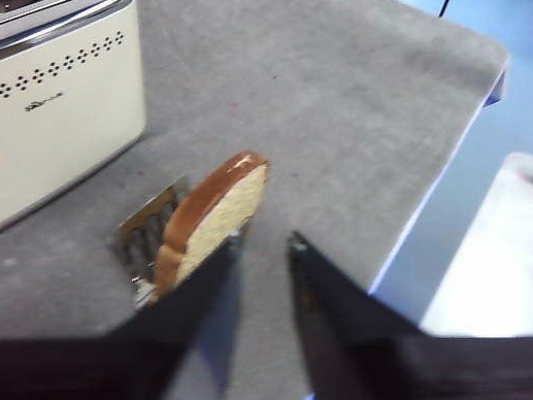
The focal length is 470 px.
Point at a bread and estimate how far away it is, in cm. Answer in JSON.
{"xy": [228, 198], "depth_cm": 31.3}
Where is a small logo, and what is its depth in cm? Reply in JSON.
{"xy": [33, 105], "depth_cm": 36.2}
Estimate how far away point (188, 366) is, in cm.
7.6
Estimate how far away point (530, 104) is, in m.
1.904
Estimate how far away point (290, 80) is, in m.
0.646
